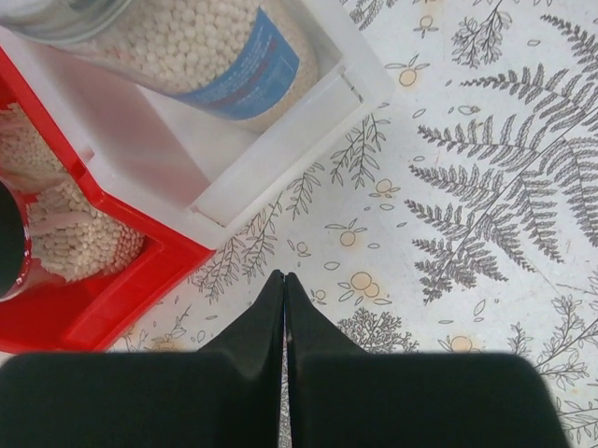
What is the distance between the camera and point column 183, row 147? Round it. Use a full sentence.
Answer:
By my estimate, point column 183, row 147 is 0.24 m from the camera.
farther from camera: point column 392, row 203 than point column 79, row 427? (yes/no)
Answer:
yes
How far is point column 545, row 240 to point column 140, row 180? Round it. Use a full sentence.
Answer:
distance from point column 545, row 240 to point column 140, row 180 is roughly 0.19 m
So how far away from us is point column 434, row 241 in this picture? Round it. Use a full sentence.
Answer:
Point column 434, row 241 has a depth from the camera of 0.21 m.
